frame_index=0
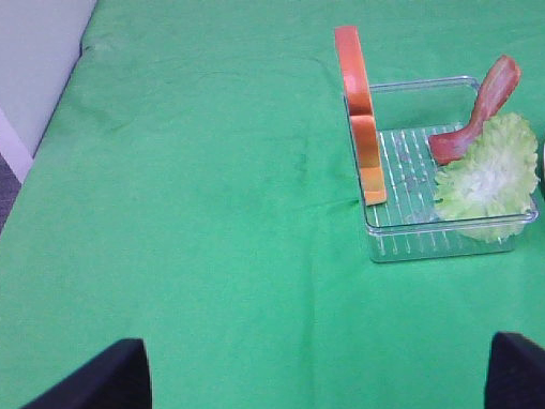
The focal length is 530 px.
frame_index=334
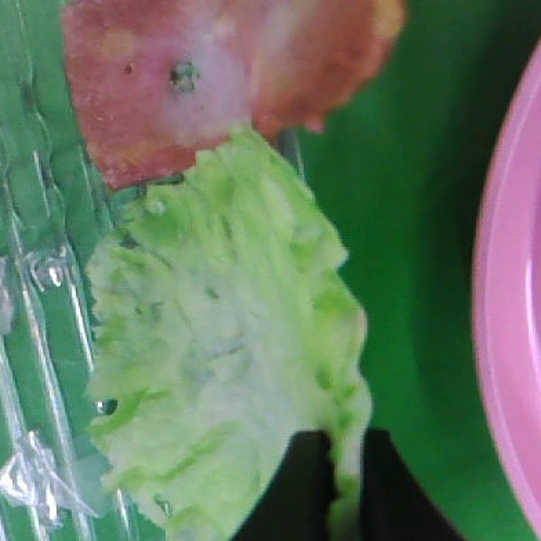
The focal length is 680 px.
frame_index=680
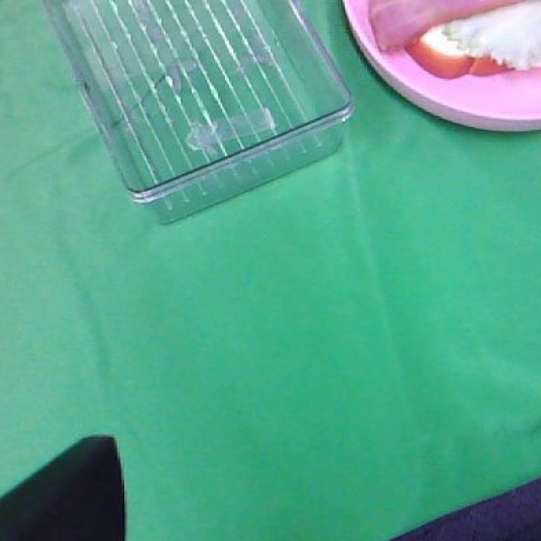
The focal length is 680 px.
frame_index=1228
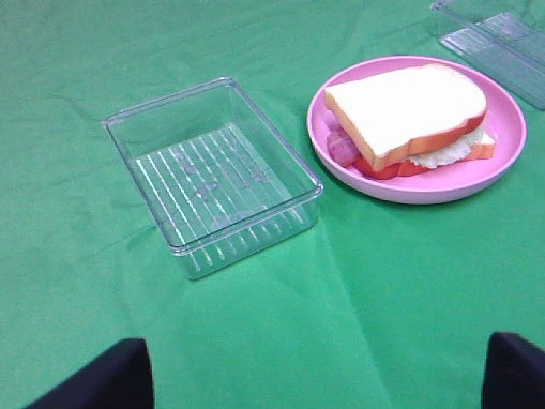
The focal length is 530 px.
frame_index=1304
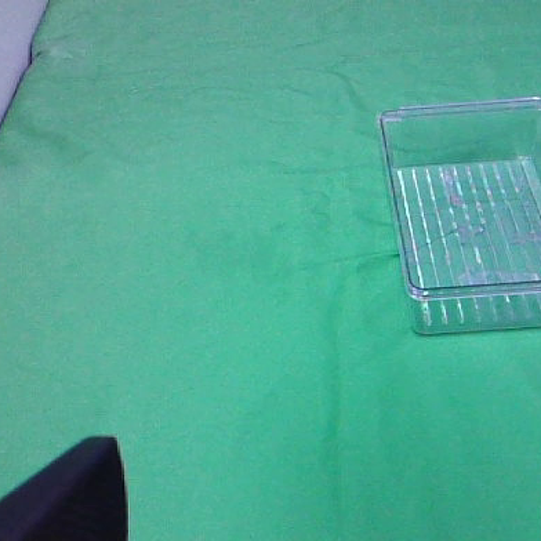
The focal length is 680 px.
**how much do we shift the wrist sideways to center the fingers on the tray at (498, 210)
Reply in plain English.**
It's 13.1cm right.

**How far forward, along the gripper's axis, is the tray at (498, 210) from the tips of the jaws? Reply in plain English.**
Close to 40.7cm.

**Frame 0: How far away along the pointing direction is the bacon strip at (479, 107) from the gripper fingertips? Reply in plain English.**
The bacon strip at (479, 107): 40.5cm.

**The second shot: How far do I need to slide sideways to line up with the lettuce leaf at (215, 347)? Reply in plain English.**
2.5cm left.

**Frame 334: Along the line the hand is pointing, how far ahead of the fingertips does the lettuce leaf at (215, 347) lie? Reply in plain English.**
Estimated 2.9cm.

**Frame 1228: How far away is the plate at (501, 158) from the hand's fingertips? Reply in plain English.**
Roughly 43.6cm.

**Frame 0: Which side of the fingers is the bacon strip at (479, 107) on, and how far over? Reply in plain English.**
Roughly 16.0cm right for the bacon strip at (479, 107).

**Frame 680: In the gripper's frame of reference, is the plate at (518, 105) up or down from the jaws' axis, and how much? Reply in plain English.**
3.5cm up.

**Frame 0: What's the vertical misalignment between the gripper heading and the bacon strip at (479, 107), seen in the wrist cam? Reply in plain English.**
0.6cm up relative to the gripper axis.

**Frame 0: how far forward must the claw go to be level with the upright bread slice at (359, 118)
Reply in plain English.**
Estimated 32.1cm.

